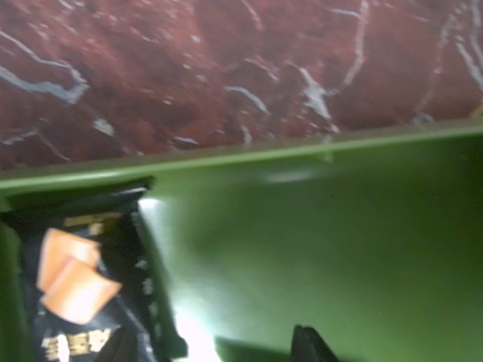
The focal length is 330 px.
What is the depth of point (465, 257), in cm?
12.3
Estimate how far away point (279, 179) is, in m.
0.12
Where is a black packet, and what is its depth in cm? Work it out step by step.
Position in the image: (98, 216)
Edge pixels: (26, 316), (155, 289)
Apparent span = √((155 - 26)² + (316 - 289)²) = 132 px
True span ≈ 4.3 cm
Depth = focal length × true span / apparent span = 330 × 4.3 / 132 = 10.8 cm
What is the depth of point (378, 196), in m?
0.12
